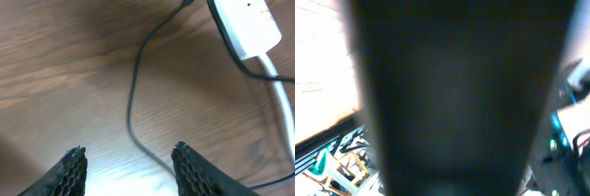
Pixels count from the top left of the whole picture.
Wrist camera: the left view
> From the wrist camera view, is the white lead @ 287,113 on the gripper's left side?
no
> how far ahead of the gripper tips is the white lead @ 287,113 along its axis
Roughly 16.0 centimeters.
